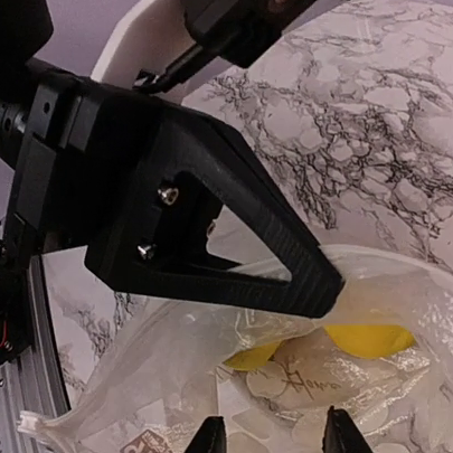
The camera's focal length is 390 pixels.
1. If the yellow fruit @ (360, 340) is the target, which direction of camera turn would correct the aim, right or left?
Right
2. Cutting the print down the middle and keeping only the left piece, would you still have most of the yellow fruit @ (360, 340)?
No
